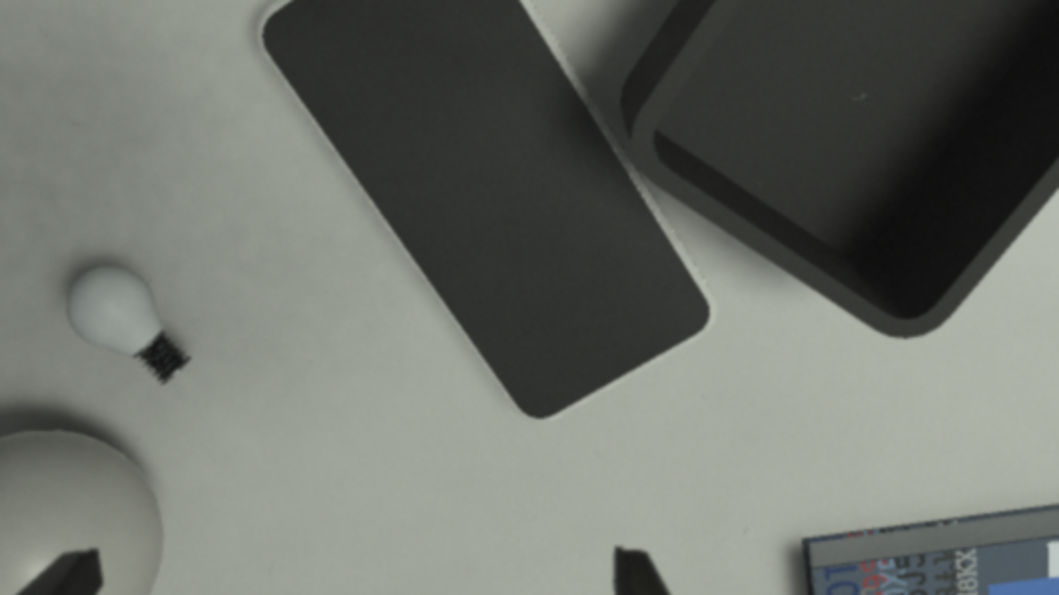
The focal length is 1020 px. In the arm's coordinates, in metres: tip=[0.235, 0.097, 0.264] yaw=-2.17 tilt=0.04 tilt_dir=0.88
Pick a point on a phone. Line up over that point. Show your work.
Phone: pixel (487, 160)
Where the gripper would land: (494, 161)
Offset right in the image ~ -0.002 m
Offset up in the image ~ 0.000 m
Image right, in the arm's axes = (cos(yaw), sin(yaw)) = (cos(-2.17), sin(-2.17)) = (-0.564, -0.826)
Image up, in the arm's axes = (-sin(yaw), cos(yaw)) = (0.826, -0.564)
Move = offset right * image right + offset up * image up = -0.002 * (-0.564, -0.826) + 0.000 * (0.826, -0.564) = (0.001, 0.002) m
Target = tip + move = (0.235, 0.097) + (0.001, 0.002) = (0.236, 0.099) m
Distance to move = sqrt(0.001**2 + 0.002**2) = 0.002 m
Lined up already (within 0.02 m)? 0.002 < 0.02, so yes
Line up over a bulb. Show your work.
Bulb: pixel (122, 320)
Where the gripper would land: (494, 161)
Offset right in the image ~ -0.102 m
Offset up in the image ~ -0.043 m
Image right, in the arm's axes = (cos(yaw), sin(yaw)) = (cos(-2.17), sin(-2.17)) = (-0.564, -0.826)
Image up, in the arm's axes = (-sin(yaw), cos(yaw)) = (0.826, -0.564)
Move = offset right * image right + offset up * image up = -0.102 * (-0.564, -0.826) + (-0.043) * (0.826, -0.564) = (0.022, 0.109) m
Target = tip + move = (0.235, 0.097) + (0.022, 0.109) = (0.257, 0.206) m
Distance to move = sqrt(0.022**2 + 0.109**2) = 0.111 m
Lined up already (within 0.02 m)? 0.111 >= 0.02, so no
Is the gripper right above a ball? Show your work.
Ball: pixel (28, 524)
Where the gripper would land: (494, 161)
Offset right in the image ~ -0.118 m
Offset up in the image ~ -0.086 m
Image right, in the arm's axes = (cos(yaw), sin(yaw)) = (cos(-2.17), sin(-2.17)) = (-0.564, -0.826)
Image up, in the arm's axes = (-sin(yaw), cos(yaw)) = (0.826, -0.564)
Move = offset right * image right + offset up * image up = -0.118 * (-0.564, -0.826) + (-0.086) * (0.826, -0.564) = (-0.004, 0.146) m
Target = tip + move = (0.235, 0.097) + (-0.004, 0.146) = (0.231, 0.243) m
Distance to move = sqrt((-0.004)**2 + 0.146**2) = 0.146 m
Lined up (within 0.02 m)? 0.146 >= 0.02, so no
